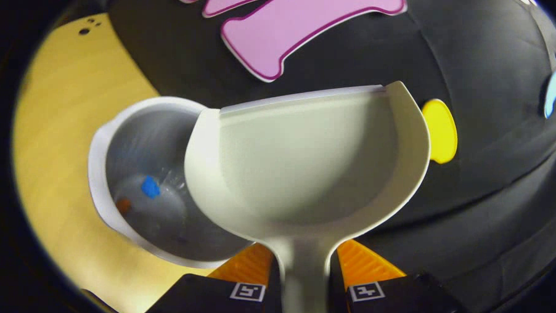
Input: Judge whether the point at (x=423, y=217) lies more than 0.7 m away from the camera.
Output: no
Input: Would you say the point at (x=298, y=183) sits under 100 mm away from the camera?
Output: no
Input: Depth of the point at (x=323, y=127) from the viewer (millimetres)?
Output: 168
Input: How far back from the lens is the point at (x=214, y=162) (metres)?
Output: 0.18
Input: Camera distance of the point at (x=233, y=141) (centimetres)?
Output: 19
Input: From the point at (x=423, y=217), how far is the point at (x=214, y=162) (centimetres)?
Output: 50
